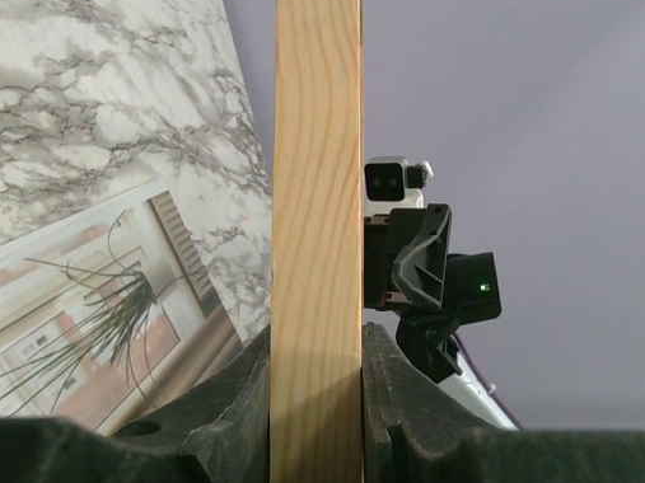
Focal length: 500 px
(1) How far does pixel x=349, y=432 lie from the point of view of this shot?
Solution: 10.4 centimetres
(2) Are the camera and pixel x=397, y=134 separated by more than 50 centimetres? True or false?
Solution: true
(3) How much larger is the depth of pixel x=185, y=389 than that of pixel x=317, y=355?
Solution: 43.4 centimetres
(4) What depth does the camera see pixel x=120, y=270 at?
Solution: 50.5 centimetres
